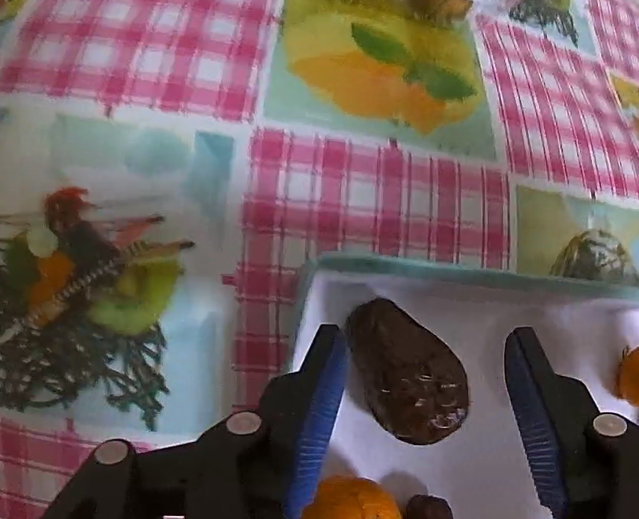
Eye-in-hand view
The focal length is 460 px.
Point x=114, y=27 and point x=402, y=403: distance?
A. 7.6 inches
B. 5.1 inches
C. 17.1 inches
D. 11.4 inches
A

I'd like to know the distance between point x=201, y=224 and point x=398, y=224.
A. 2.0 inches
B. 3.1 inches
B

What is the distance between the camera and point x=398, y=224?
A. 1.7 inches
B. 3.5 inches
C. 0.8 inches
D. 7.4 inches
D

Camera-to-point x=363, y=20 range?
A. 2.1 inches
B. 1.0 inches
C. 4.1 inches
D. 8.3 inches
D

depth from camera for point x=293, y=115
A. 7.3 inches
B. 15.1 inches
A

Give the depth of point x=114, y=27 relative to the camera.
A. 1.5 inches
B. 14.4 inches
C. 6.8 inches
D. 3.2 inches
C

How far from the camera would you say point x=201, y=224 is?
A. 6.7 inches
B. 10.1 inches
A

